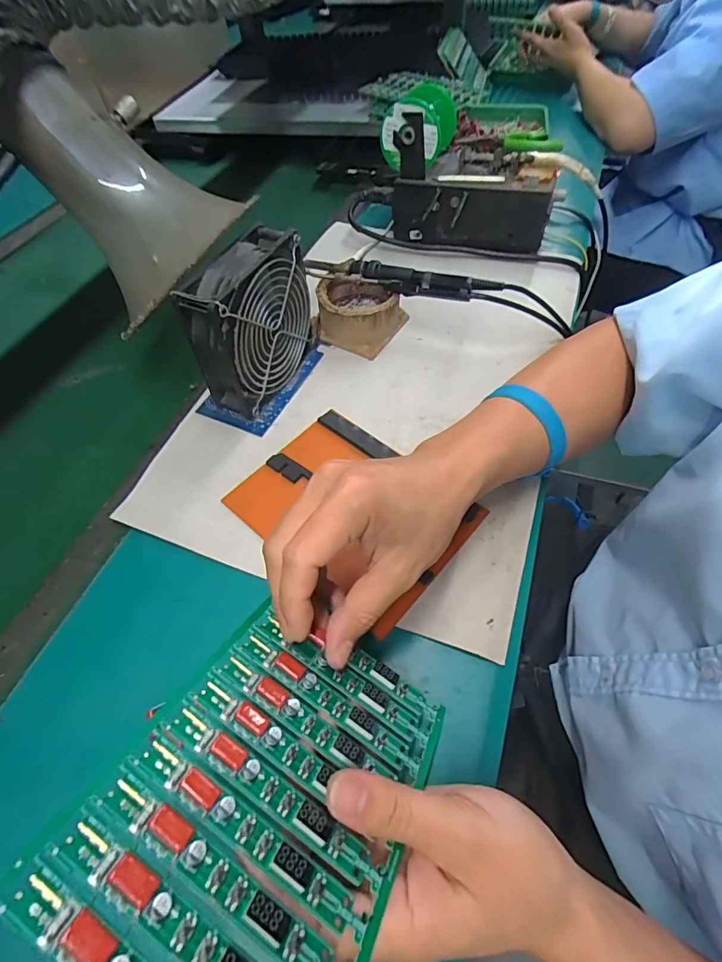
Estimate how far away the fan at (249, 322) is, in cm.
40.1
